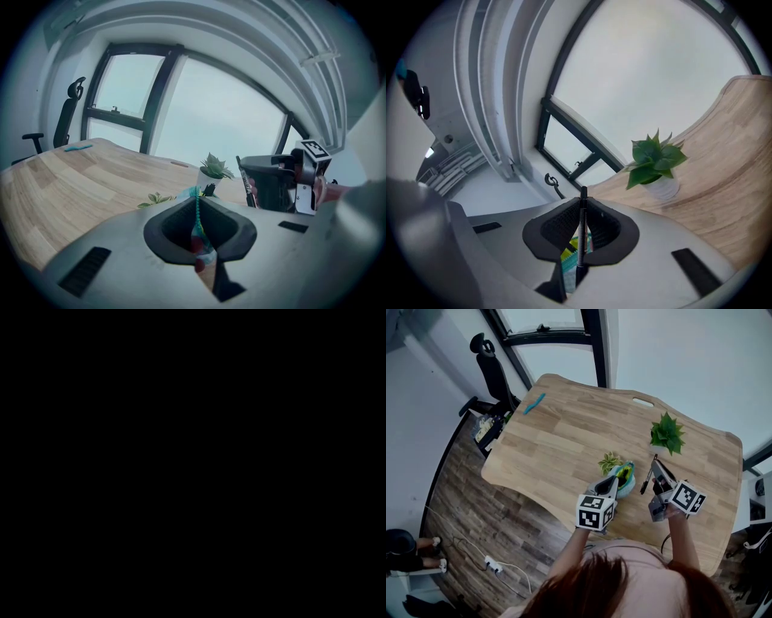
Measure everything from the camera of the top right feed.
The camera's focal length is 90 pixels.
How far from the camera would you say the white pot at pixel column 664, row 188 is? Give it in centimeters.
Depth: 16.2 cm.

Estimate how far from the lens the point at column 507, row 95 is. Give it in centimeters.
The camera is 70.9 cm from the point at column 507, row 95.

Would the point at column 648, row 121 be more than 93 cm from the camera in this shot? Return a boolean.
false

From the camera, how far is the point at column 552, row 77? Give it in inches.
Close to 29.7 in.

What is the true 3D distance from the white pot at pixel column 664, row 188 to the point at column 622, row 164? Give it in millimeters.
About 788 mm apart.

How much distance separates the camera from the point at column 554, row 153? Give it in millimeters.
It's about 1505 mm away.

